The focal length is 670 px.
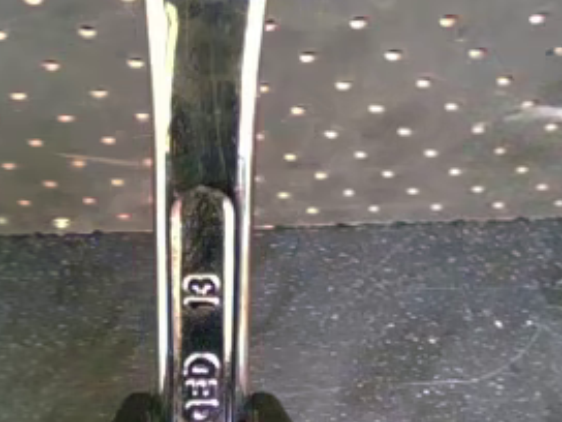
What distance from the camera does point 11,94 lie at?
202mm

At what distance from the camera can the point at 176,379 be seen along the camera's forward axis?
85 mm

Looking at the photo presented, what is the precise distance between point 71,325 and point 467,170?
167mm

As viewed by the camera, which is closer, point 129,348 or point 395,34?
point 395,34

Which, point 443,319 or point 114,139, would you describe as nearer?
point 114,139

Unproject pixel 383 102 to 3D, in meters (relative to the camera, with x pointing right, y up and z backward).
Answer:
(0.033, 0.036, -0.226)

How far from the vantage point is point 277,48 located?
0.653ft

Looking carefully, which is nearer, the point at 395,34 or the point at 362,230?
the point at 395,34

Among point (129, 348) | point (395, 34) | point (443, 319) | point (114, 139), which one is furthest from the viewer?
point (443, 319)

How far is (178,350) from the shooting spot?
0.084 meters

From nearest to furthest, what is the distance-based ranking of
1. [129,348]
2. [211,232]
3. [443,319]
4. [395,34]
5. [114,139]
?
1. [211,232]
2. [395,34]
3. [114,139]
4. [129,348]
5. [443,319]

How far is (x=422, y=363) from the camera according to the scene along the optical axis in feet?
0.902

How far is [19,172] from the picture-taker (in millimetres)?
238

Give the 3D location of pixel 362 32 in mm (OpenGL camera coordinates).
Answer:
(23, 52, -197)

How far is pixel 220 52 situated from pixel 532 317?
247mm

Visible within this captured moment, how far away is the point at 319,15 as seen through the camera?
190 millimetres

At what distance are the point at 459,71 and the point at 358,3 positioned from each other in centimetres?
4.8

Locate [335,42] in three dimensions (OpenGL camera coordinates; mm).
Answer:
(16, 50, -200)

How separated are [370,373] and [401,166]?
0.081 m

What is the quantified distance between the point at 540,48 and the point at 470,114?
3.3 centimetres

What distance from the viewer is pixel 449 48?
0.681 feet

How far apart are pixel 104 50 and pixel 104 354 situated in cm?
12.7

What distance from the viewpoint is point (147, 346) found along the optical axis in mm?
264
